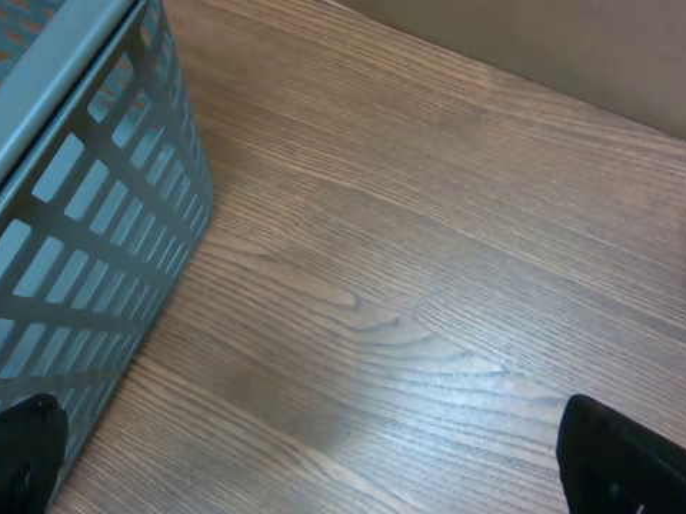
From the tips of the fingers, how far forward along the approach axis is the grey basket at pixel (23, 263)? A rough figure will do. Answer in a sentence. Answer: Moving straight along its axis, the tool tip reaches the level of the grey basket at pixel (23, 263) after 3 inches.
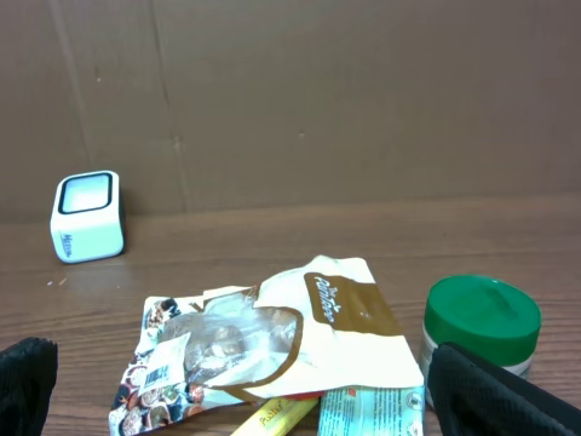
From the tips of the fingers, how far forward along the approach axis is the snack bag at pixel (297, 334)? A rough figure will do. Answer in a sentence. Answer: Moving straight along its axis, the tool tip reaches the level of the snack bag at pixel (297, 334) after 6 inches.
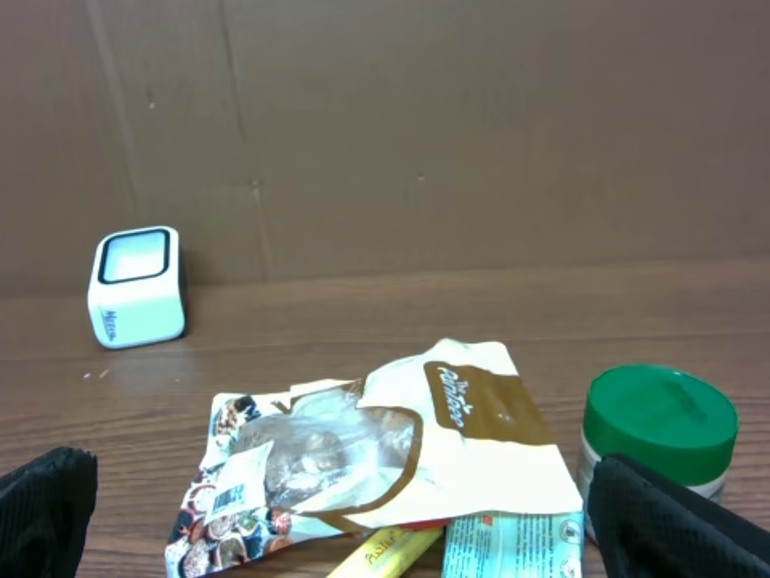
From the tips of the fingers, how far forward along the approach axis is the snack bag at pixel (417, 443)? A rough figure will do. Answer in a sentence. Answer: Moving straight along its axis, the tool tip reaches the level of the snack bag at pixel (417, 443) after 6 inches.
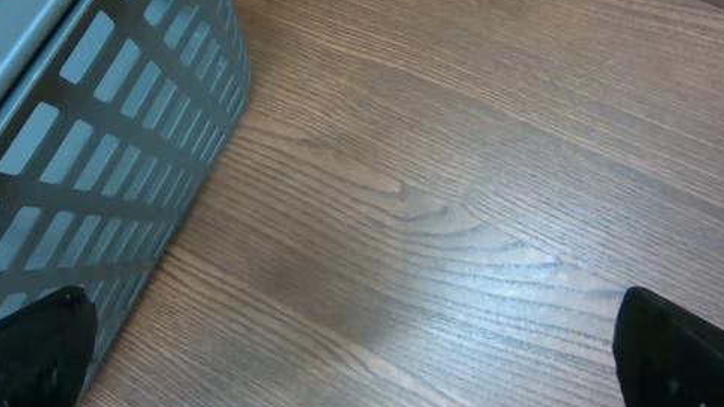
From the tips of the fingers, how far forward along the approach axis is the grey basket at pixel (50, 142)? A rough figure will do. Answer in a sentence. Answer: Moving straight along its axis, the tool tip reaches the level of the grey basket at pixel (50, 142) after 3 inches.
